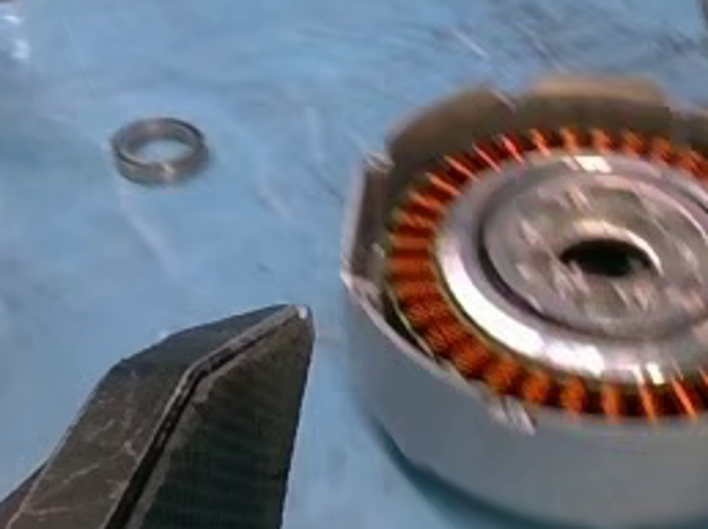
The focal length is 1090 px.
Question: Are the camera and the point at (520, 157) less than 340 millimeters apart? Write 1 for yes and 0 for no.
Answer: 1

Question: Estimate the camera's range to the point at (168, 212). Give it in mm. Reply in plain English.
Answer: The point at (168, 212) is at a depth of 245 millimeters.

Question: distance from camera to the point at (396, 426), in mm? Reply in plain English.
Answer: Seen from the camera, the point at (396, 426) lies at a depth of 179 millimeters.

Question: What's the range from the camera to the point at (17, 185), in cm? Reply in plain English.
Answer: In this image, the depth of the point at (17, 185) is roughly 25.3 centimeters.

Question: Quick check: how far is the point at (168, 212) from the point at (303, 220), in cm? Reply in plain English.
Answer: The direct distance between the point at (168, 212) and the point at (303, 220) works out to 2.9 centimeters.

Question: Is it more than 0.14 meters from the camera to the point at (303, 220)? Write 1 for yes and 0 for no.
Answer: 1

